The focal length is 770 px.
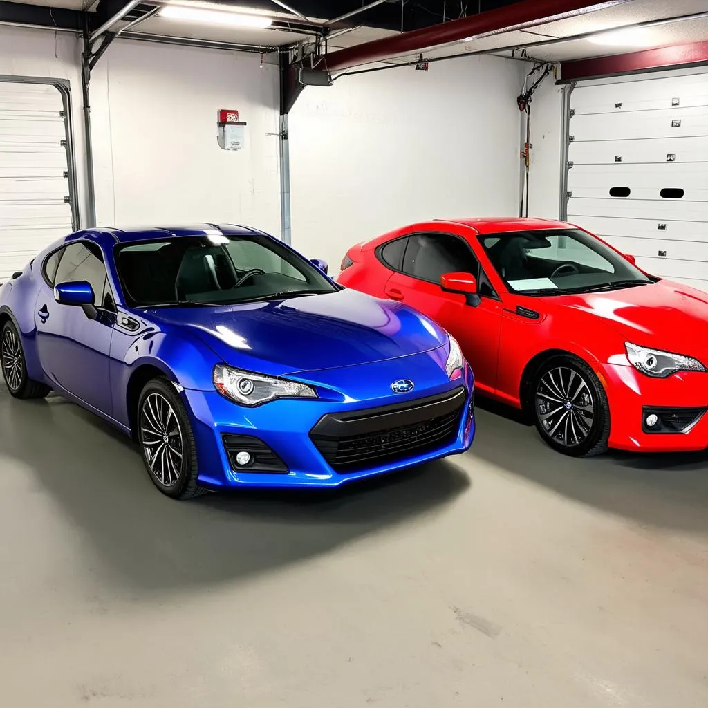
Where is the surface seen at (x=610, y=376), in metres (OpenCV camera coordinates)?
(1.42, 0.12, 4.28)

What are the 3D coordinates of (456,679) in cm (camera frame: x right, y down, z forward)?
(34, 108, 256)

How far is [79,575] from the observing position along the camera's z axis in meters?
3.28

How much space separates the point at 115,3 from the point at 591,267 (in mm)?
5136

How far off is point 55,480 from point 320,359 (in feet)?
5.80

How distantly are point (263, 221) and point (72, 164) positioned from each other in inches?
95.9

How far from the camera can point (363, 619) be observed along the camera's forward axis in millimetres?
2918

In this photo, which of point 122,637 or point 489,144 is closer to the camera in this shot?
point 122,637

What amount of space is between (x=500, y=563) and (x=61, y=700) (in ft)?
5.92

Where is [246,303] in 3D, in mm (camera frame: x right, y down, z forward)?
(-624, -295, 4469)

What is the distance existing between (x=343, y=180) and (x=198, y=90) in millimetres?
2232

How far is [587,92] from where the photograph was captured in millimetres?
11188

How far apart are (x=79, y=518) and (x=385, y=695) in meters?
2.02

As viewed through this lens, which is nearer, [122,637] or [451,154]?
[122,637]

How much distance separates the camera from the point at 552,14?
6047 millimetres

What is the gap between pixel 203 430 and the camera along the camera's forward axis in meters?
3.62

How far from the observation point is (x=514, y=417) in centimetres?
536

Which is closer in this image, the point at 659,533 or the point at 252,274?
the point at 659,533

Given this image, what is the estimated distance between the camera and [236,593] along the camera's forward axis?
3121 millimetres

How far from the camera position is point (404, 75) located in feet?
34.8

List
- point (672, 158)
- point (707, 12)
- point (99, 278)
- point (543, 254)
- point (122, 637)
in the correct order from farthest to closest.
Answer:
1. point (672, 158)
2. point (707, 12)
3. point (543, 254)
4. point (99, 278)
5. point (122, 637)

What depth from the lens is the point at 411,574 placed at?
3.25 metres

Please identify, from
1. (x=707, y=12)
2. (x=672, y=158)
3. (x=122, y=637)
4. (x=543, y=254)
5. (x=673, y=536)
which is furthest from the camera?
(x=672, y=158)
